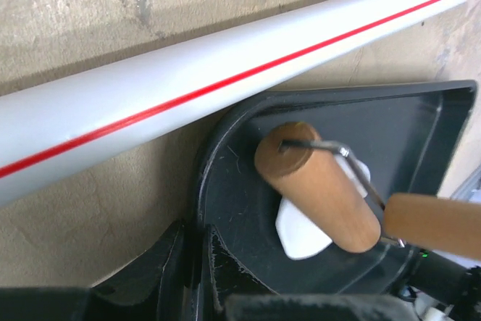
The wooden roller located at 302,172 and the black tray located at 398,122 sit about 7 inches from each other.
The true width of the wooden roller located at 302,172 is 1 inch.
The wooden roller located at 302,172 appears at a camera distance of 5 inches.
